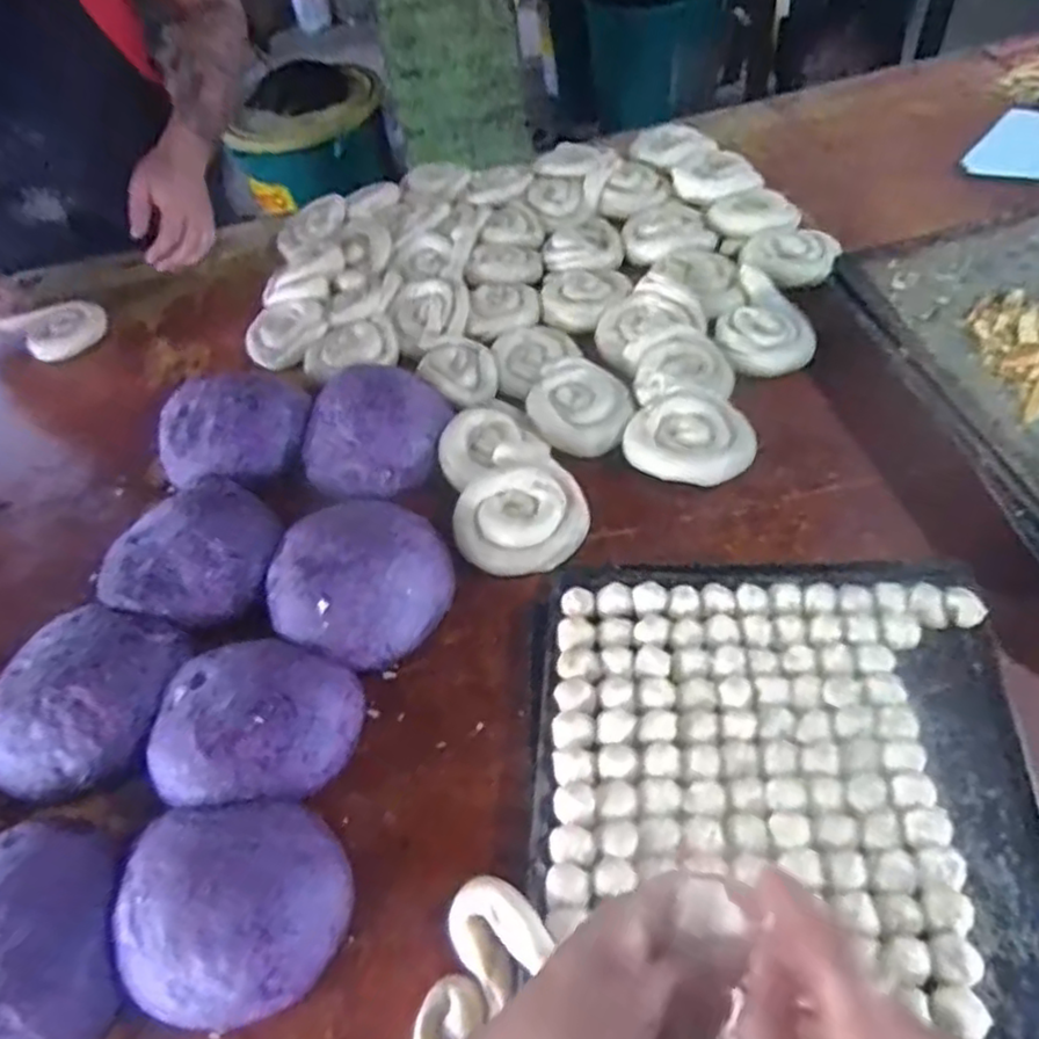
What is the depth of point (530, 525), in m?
0.68
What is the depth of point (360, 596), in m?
0.62
